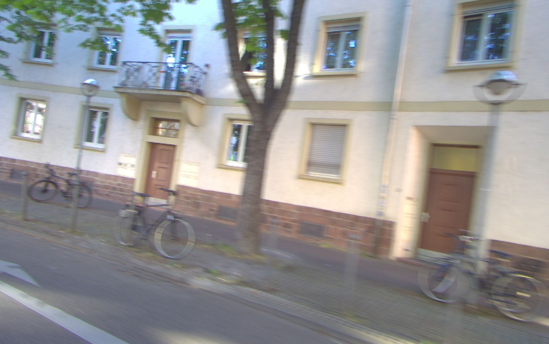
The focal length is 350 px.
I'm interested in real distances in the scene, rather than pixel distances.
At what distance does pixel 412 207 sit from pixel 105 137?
11273 mm

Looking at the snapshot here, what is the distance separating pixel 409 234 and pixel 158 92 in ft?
29.3

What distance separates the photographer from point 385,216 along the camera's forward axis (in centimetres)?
895

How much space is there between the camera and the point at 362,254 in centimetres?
905

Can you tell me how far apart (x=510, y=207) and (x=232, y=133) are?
27.4 feet

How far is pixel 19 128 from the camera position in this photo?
14.7 meters

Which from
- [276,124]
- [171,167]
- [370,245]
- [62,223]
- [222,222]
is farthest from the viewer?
[171,167]

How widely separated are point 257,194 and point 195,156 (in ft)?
19.1

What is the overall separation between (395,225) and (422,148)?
2.11m

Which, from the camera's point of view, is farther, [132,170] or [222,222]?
[132,170]

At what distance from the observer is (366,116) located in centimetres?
953

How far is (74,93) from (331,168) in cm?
1079

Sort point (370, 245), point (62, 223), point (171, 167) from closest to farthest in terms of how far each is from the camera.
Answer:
1. point (62, 223)
2. point (370, 245)
3. point (171, 167)

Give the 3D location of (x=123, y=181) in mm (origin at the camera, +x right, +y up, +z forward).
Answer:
(-5617, -350, 13114)

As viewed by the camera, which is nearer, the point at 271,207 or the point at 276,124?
the point at 276,124

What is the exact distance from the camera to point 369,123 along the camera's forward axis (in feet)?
31.0

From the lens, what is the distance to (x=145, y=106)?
1316cm

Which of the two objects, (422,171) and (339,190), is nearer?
(422,171)

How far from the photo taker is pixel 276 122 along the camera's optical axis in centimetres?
692

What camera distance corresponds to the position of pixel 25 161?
46.9 feet

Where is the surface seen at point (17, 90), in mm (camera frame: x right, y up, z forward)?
(-10465, 3191, 14627)

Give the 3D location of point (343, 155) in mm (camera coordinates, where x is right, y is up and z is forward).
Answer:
(1995, 450, 9824)

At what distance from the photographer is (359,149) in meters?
9.53
